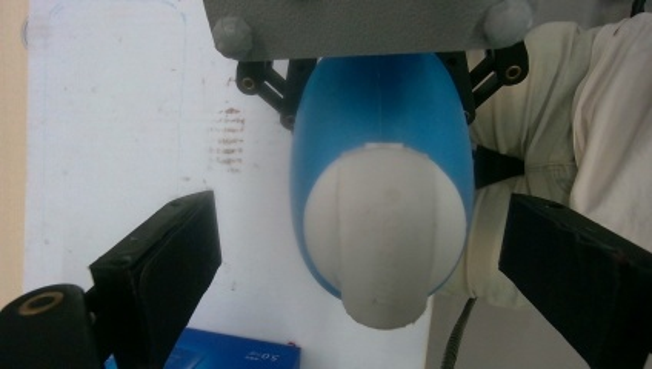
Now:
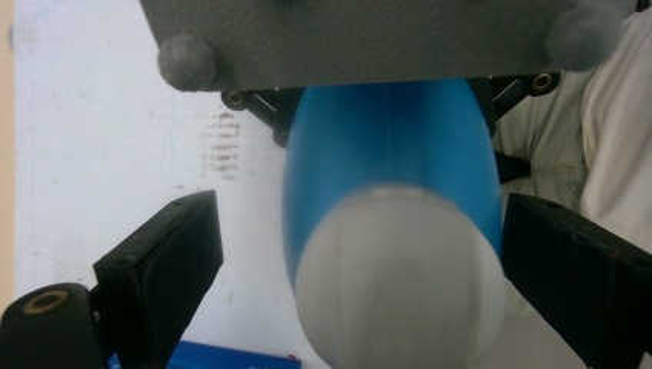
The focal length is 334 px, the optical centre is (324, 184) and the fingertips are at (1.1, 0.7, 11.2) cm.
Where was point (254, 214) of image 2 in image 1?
[257, 206]
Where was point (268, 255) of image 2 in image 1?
[270, 246]
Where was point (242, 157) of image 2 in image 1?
[246, 151]
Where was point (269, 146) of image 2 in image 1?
[273, 141]
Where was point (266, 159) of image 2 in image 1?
[270, 153]
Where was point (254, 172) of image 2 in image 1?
[258, 166]
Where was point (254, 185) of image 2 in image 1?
[258, 178]
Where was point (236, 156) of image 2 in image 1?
[240, 149]
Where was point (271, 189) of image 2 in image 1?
[274, 182]
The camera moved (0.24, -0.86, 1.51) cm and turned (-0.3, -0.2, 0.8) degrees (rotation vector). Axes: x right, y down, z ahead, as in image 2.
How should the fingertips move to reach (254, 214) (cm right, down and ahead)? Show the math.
Same point in image 1: (257, 206)
Lens distortion: small
Without the rotation = (257, 206) rotated by (0.3, 0.2, -0.8) degrees = (259, 205)
Shift in y = 205 - 214 = -9 px, too small to triangulate
Estimated depth ≈ 35.9 cm
Right of the camera = (x - centre x) * depth / focal length = (254 - 324) * 35.9 / 334 = -7.5 cm
Down from the camera = (y - centre y) * depth / focal length = (214 - 184) * 35.9 / 334 = 3.2 cm
Offset = (right, down, depth) - fingertips = (-7.5, 3.2, 35.9) - (1.1, 0.7, 11.2) = (-8.6, 2.5, 24.7) cm
Between the fingers? no
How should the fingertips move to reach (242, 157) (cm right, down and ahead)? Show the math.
Same point in image 1: (246, 151)
Lens distortion: small
Without the rotation = (246, 151) rotated by (0.3, 0.2, -0.8) degrees = (247, 150)
Shift in y = 150 - 157 = -7 px, too small to triangulate
Estimated depth ≈ 35.6 cm
Right of the camera = (x - centre x) * depth / focal length = (242 - 324) * 35.6 / 334 = -8.7 cm
Down from the camera = (y - centre y) * depth / focal length = (157 - 184) * 35.6 / 334 = -2.9 cm
Offset = (right, down, depth) - fingertips = (-8.7, -2.9, 35.6) - (1.1, 0.7, 11.2) = (-9.8, -3.6, 24.4) cm
Between the fingers? no
